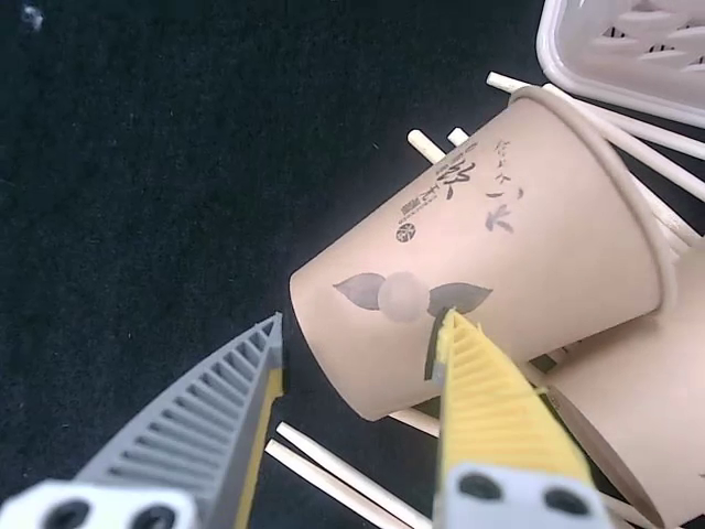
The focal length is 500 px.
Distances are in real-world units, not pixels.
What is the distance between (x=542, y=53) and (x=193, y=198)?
140 millimetres

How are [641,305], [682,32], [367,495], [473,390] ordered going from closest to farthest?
[473,390] → [641,305] → [682,32] → [367,495]

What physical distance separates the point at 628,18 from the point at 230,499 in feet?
0.542

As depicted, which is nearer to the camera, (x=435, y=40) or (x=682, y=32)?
(x=682, y=32)

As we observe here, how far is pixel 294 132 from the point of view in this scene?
188 mm

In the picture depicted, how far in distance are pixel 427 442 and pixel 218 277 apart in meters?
0.097

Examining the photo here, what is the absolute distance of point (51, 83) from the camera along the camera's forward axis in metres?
0.185

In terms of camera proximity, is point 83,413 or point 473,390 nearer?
point 473,390

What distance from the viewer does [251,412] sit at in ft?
0.322

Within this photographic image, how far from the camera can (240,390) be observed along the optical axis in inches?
3.98

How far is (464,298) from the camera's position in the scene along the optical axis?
0.126m

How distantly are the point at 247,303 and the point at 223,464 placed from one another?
104 mm

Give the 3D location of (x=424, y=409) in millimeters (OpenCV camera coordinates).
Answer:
(31, 56, 183)

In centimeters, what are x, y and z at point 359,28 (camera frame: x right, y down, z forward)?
(0.8, -8.7, 19.2)

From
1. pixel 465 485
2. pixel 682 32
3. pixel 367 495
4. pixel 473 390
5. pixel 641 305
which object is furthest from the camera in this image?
pixel 367 495

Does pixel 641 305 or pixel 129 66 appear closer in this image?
pixel 641 305

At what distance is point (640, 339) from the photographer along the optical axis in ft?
0.451

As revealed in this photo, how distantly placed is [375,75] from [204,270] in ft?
0.319

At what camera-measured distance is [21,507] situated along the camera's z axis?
0.231 feet

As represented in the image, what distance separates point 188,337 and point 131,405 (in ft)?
0.101

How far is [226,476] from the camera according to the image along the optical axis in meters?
0.082

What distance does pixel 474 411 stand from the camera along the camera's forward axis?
9.0cm

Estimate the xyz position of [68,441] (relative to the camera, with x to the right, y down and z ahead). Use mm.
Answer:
(-96, 66, 179)
